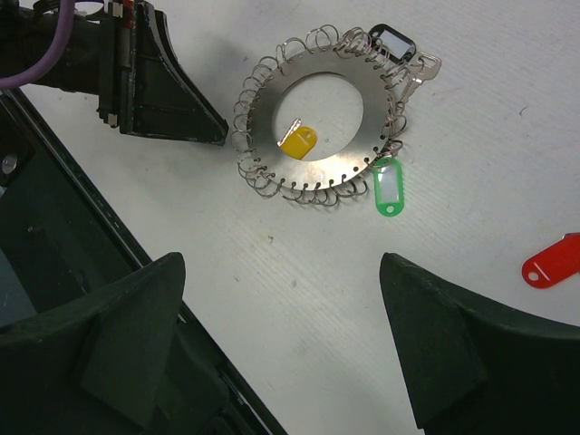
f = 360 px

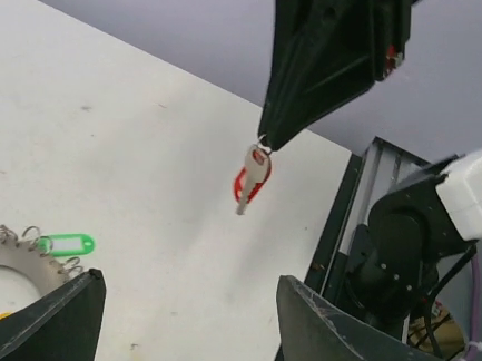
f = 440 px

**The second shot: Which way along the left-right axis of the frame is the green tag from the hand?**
left

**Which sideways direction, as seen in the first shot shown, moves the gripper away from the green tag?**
left

